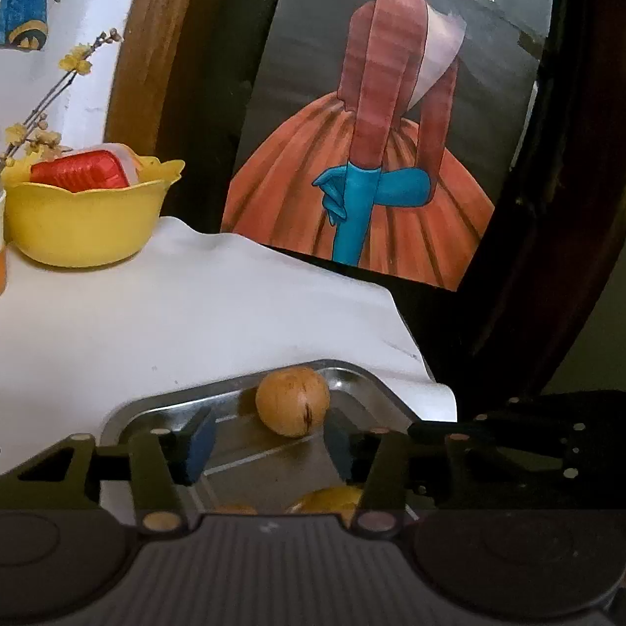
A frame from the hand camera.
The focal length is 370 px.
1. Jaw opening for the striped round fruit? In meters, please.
0.044 metres
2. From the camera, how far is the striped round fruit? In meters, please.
0.206 metres
